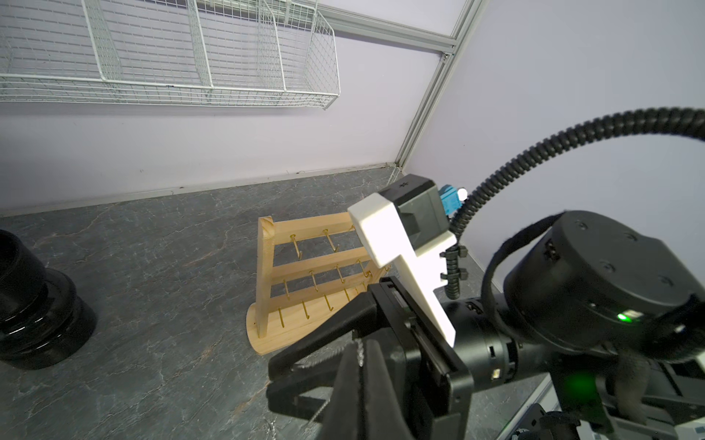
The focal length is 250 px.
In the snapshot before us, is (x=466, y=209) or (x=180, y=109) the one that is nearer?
(x=466, y=209)

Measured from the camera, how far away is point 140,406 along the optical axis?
1.141ft

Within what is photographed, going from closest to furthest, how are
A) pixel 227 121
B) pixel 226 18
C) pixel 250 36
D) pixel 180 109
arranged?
pixel 226 18, pixel 250 36, pixel 180 109, pixel 227 121

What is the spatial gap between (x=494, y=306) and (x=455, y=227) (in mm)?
52

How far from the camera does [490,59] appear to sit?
681 millimetres

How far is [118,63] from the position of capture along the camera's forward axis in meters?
0.400

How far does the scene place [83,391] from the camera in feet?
1.122

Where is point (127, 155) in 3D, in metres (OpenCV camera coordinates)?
(-0.479, -0.121, 0.520)

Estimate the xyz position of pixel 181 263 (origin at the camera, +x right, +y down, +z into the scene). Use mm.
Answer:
(-344, 86, 489)

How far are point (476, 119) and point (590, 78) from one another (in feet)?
0.834

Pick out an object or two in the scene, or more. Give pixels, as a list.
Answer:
- chain (361, 359)

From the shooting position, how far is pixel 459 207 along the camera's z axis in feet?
0.504

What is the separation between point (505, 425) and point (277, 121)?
0.792m

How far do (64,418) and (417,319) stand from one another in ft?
1.598

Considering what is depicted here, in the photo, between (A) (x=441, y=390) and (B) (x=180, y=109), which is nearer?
(A) (x=441, y=390)

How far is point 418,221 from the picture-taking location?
14.0 cm

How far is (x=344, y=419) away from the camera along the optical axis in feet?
0.201

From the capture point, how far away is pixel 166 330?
41.2 centimetres
